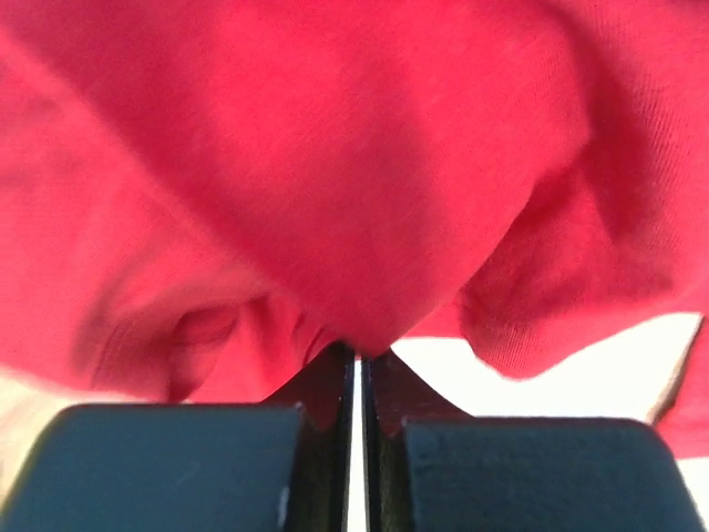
Tell me the distance from the viewpoint to pixel (76, 236).
90mm
distance from camera to pixel (372, 359)?
104mm
Which sits closer to the camera, pixel (365, 95) or pixel (535, 272), in this frame?
pixel (365, 95)
